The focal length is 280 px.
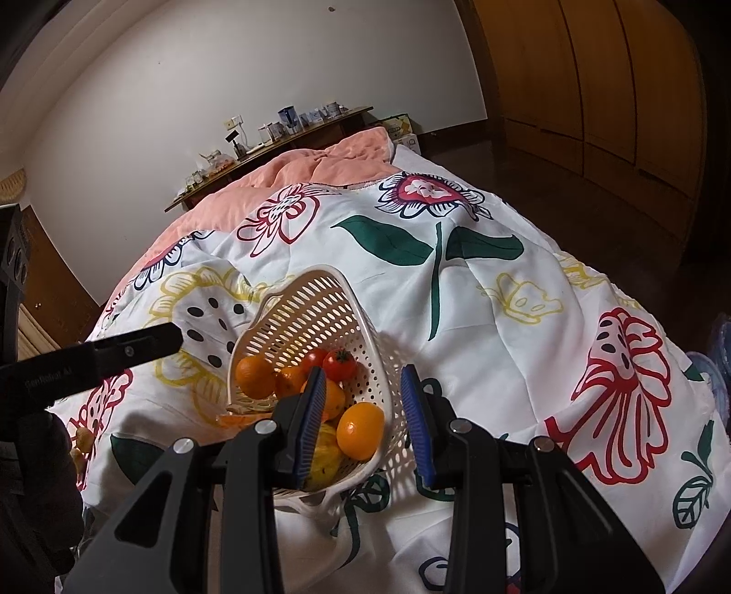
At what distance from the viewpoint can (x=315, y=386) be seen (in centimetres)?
10.3

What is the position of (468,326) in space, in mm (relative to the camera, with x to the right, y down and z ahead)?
(87, 20, 223)

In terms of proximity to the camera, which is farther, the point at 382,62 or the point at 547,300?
the point at 382,62

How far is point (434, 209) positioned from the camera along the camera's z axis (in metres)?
0.398

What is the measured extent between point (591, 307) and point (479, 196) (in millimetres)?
390

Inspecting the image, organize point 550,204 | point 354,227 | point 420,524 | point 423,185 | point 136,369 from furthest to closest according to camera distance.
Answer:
1. point 550,204
2. point 423,185
3. point 354,227
4. point 136,369
5. point 420,524

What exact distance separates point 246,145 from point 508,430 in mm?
2886

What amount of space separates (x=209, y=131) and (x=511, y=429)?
298.7 cm

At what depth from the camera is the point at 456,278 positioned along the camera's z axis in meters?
0.262

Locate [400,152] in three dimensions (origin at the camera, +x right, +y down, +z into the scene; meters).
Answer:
(0.147, -0.581, 0.983)

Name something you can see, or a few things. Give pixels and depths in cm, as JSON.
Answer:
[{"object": "basket wall", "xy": [320, 311], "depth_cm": 24.7}, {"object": "orange", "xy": [361, 431], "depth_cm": 18.4}]

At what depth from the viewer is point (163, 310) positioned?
0.267 metres

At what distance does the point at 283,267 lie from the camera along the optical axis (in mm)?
383

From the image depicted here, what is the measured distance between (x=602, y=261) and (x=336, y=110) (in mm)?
2441

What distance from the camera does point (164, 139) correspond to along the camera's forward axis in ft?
6.253

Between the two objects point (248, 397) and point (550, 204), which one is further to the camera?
point (550, 204)

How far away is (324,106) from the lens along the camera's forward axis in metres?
2.182

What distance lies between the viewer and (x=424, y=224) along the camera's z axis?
0.370 meters
